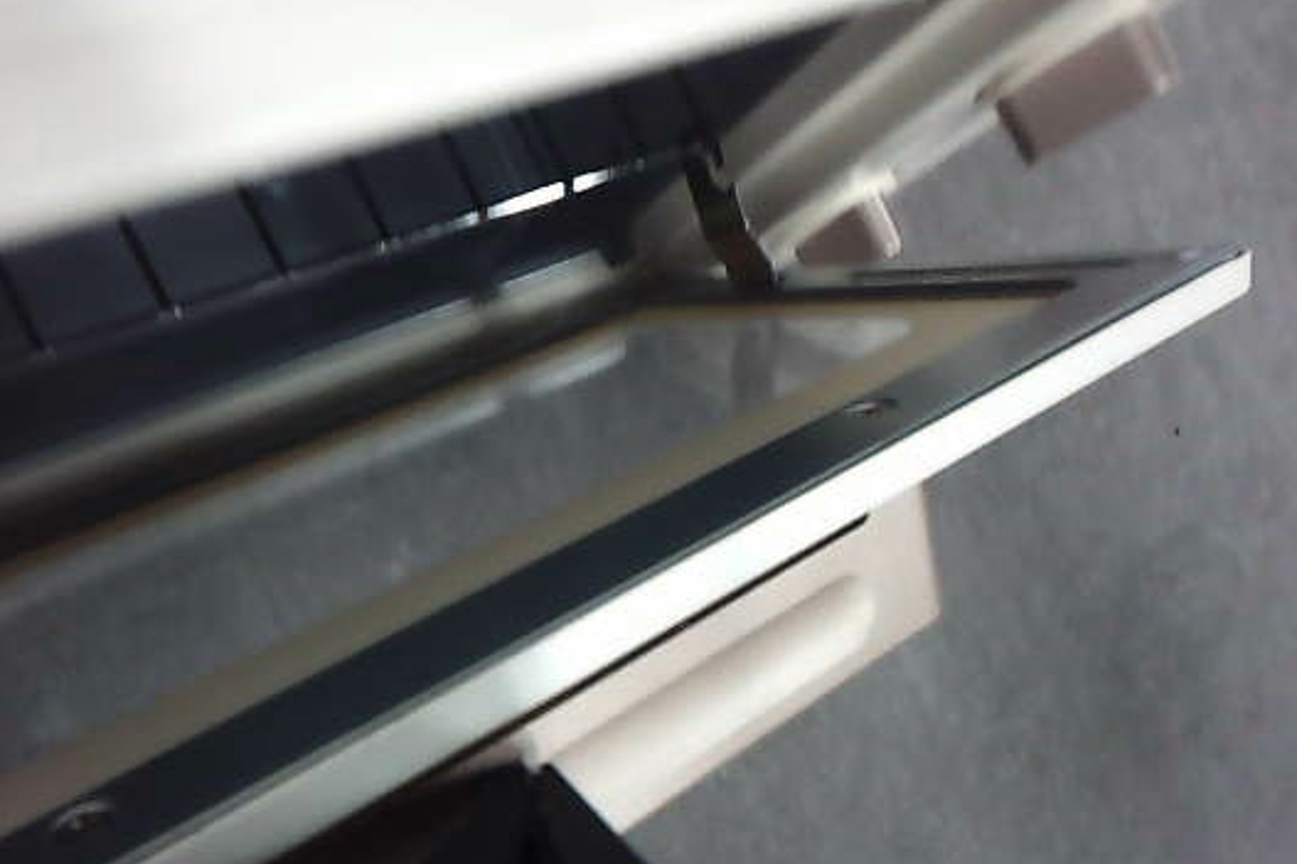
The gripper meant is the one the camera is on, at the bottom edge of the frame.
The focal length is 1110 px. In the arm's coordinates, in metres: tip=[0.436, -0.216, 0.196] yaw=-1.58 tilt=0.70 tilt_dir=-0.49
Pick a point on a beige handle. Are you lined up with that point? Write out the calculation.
Beige handle: pixel (756, 700)
Spot straight below the gripper: (279, 860)
Offset right in the picture ≈ 0.037 m
Offset up in the picture ≈ 0.019 m
Picture right, in the arm's axes = (cos(yaw), sin(yaw)) = (cos(-1.58), sin(-1.58)) = (-0.009, -1.000)
Picture up, in the arm's axes = (-sin(yaw), cos(yaw)) = (1.000, -0.009)
Move = offset right × picture right + offset up × picture up = 0.037 × (-0.009, -1.000) + 0.019 × (1.000, -0.009) = (0.019, -0.037) m
Goal = tip + move = (0.436, -0.216) + (0.019, -0.037) = (0.455, -0.253) m
Distance to move = √(0.019² + (-0.037)²) = 0.042 m
Lined up (within 0.02 m)? 0.042 ≥ 0.02, so no
